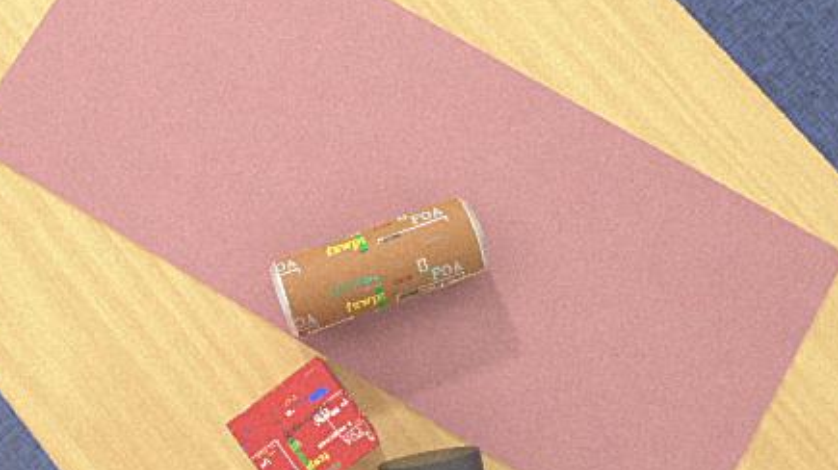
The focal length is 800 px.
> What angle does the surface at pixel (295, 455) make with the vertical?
90°
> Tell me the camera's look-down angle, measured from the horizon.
79°
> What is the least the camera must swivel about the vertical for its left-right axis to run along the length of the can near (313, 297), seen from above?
21°
